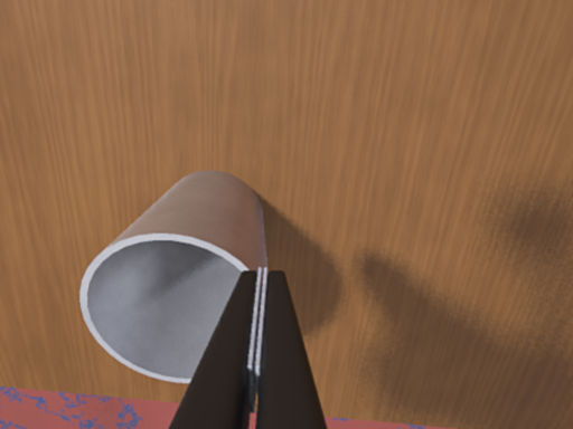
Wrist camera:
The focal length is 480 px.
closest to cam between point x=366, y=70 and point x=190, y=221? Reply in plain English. The nearer one is point x=190, y=221.
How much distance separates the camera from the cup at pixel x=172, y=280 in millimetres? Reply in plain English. Its depth is about 265 mm.
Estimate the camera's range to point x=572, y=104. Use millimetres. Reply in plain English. It's roughly 240 mm from the lens.
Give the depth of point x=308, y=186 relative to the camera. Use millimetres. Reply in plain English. The camera is 270 mm from point x=308, y=186.
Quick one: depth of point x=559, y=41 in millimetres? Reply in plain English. Looks like 226 mm.
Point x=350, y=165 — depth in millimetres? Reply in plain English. The depth is 262 mm.
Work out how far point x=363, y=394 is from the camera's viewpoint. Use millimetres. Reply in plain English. Roughly 348 mm.
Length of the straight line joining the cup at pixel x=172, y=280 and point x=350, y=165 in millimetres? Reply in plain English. Just about 116 mm.
